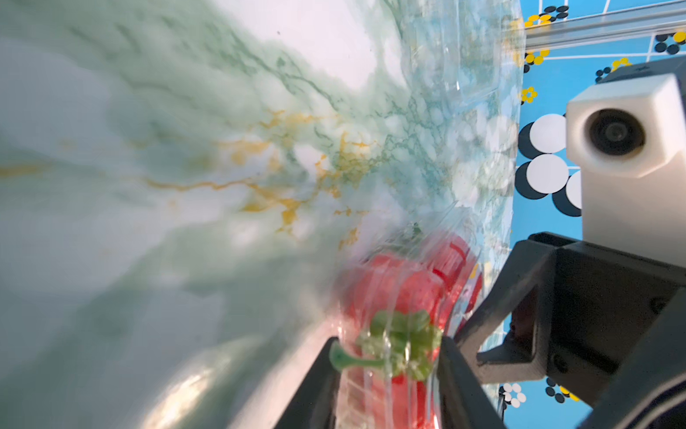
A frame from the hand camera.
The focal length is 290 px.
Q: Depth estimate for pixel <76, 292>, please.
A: around 6cm
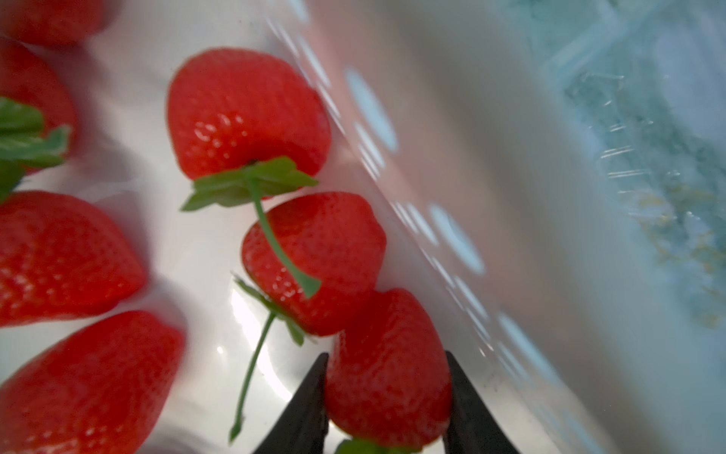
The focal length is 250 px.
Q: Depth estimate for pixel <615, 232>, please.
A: around 10cm
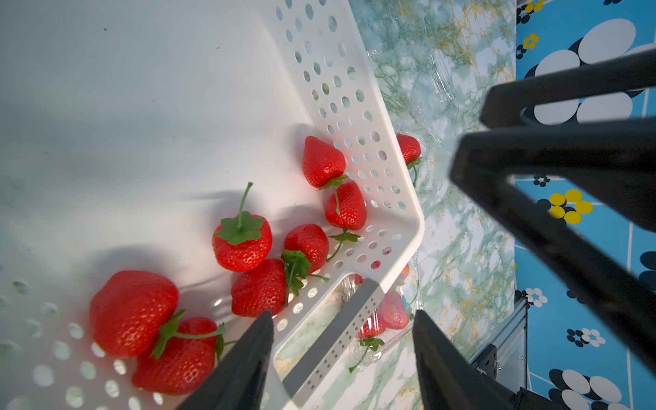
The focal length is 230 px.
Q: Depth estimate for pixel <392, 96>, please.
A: around 29cm
